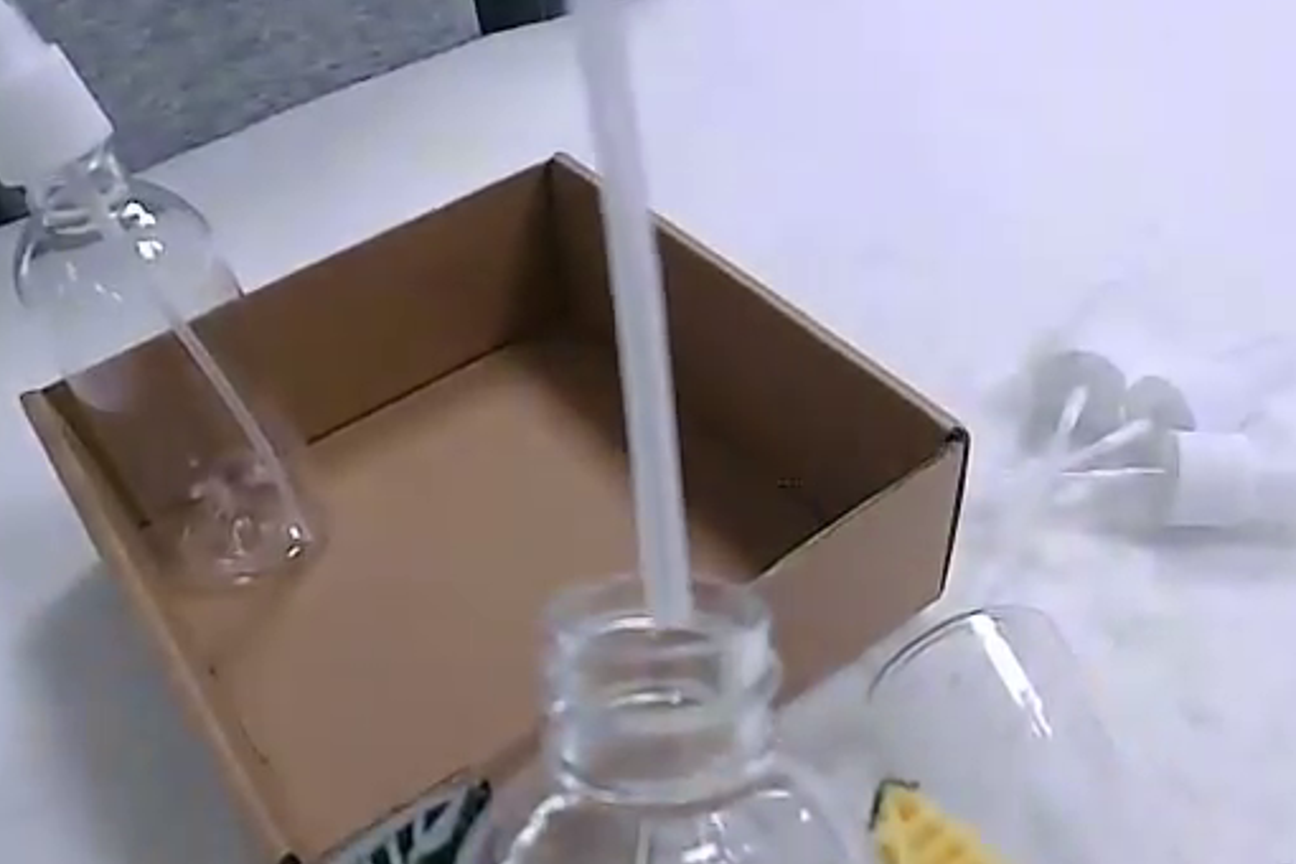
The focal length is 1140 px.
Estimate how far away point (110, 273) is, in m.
0.231
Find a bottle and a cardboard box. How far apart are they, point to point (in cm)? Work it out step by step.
Bottle: at (120, 268), depth ≈ 23.2 cm
Cardboard box: at (438, 357), depth ≈ 33.1 cm
Offset in the image plane ≈ 4.9 cm
Depth offset = 33.1 − 23.2 = 9.9 cm
Total distance = √(offset in the image plane² + depth offset²) = √(4.9² + 9.9²) = 11.0 cm
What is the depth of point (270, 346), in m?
0.299
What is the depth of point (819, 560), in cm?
22.8
